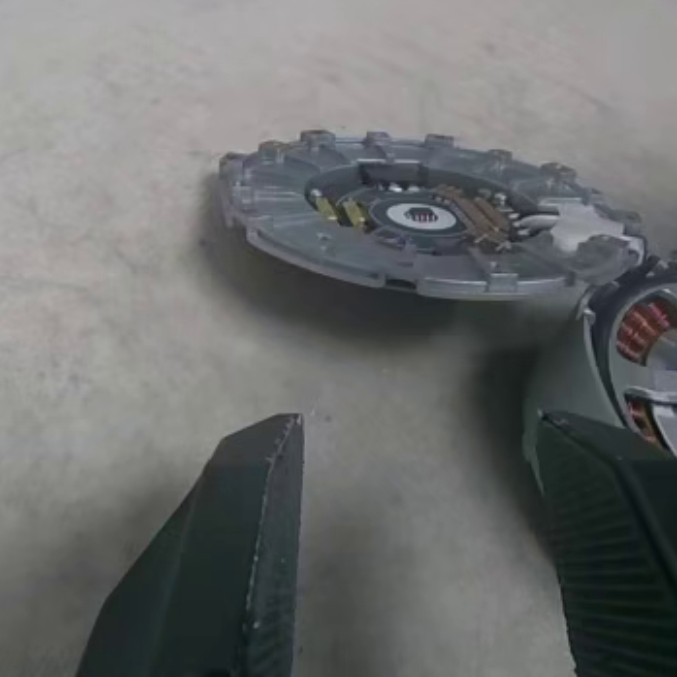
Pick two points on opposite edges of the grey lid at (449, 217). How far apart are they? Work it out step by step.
Actual span ≈ 8.7 cm
Edge pixels: (223, 204), (638, 228)
Span in the image = √((638 − 223)² + (228 − 204)²) = 416 px
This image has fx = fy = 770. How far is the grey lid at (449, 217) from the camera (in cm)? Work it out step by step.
Distance = focal length × actual span / span in the image = 770 × 8.7 / 416 = 16.1 cm
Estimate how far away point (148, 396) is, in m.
0.14
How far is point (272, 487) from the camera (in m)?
0.09
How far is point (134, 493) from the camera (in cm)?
12.1
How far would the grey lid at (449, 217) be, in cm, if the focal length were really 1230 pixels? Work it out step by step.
Distance = focal length × actual span / span in the image = 1230 × 8.7 / 416 = 25.7 cm
